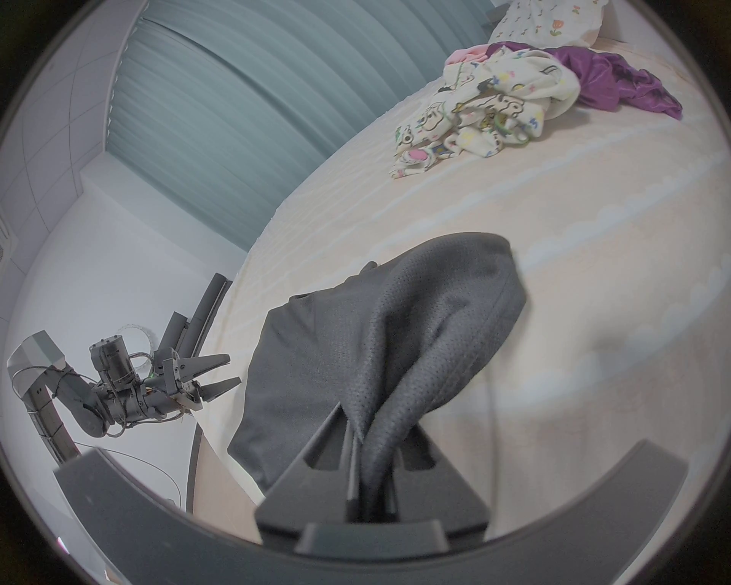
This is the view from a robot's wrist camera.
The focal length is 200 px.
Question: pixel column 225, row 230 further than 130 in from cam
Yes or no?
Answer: No.

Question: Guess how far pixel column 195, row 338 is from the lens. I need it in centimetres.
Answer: Somewhere near 168.9 cm.

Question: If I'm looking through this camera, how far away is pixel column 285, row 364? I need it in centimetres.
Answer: Depth: 19.8 cm.

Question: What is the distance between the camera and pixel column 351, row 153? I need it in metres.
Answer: I'd say 0.658 m.

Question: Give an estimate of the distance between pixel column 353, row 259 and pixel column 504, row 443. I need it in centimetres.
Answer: About 22.4 cm, straight-line.

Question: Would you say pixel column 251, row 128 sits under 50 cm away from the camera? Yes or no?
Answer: No.

